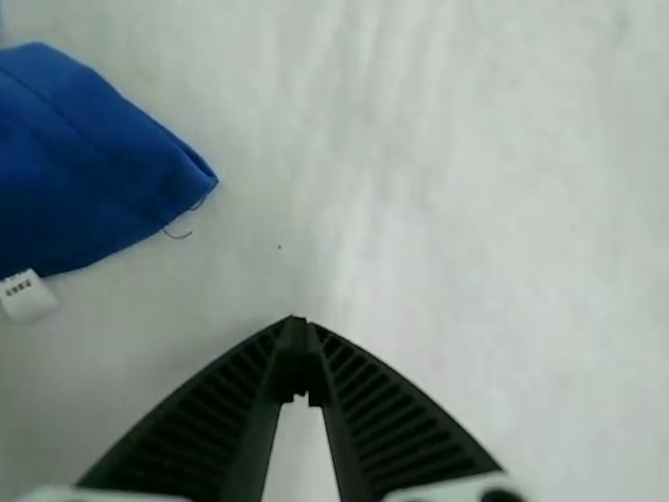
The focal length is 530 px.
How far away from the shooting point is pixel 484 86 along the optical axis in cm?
12.4

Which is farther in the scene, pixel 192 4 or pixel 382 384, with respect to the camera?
pixel 192 4

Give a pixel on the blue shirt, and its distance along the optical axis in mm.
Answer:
(51, 193), 110 mm

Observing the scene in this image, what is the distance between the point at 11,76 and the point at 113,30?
0.033 metres

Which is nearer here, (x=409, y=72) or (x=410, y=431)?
(x=410, y=431)

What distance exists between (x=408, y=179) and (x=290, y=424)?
70mm

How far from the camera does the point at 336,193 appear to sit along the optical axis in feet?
0.427

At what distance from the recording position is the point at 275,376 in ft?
0.353

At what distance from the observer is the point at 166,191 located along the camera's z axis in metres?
0.122

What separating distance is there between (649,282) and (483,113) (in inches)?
2.18

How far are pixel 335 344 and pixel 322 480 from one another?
0.045m

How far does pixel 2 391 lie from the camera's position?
14.5cm

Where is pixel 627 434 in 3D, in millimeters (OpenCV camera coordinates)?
(71, 45, 130)

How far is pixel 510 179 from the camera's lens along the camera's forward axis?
126 mm

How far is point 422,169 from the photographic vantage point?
0.418ft

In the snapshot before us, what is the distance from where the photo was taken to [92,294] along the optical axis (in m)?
0.139

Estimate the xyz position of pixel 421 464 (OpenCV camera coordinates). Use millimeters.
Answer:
(14, 33, 83)
